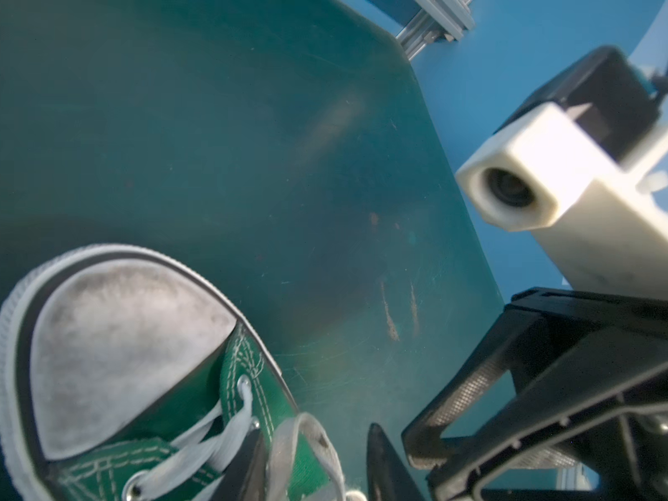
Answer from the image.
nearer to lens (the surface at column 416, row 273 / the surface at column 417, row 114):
the surface at column 416, row 273
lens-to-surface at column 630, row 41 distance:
0.398 m
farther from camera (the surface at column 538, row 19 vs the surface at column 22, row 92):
the surface at column 538, row 19
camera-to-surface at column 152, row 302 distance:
0.094 m
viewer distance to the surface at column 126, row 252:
0.094 m
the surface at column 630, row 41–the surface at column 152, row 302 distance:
0.592 m
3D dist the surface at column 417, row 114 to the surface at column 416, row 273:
0.263 m
